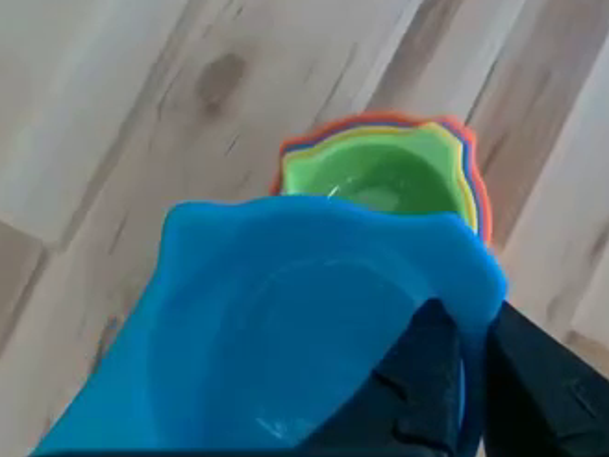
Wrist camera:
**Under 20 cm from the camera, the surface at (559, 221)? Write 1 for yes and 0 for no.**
0

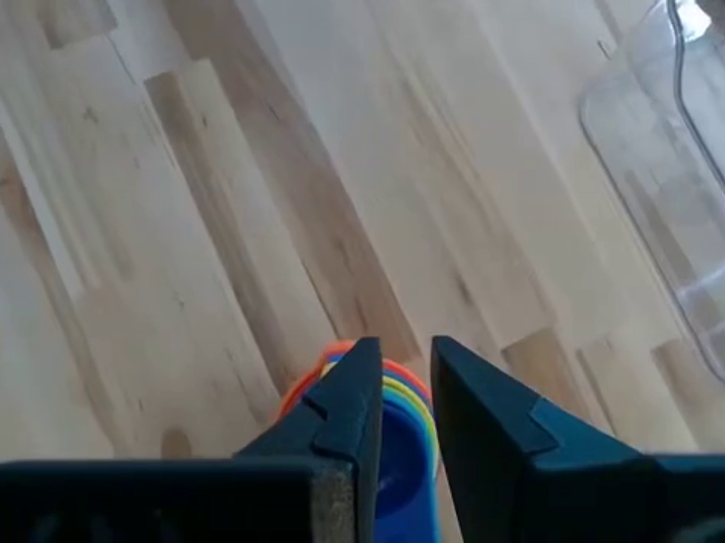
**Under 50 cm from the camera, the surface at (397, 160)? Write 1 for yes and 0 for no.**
1

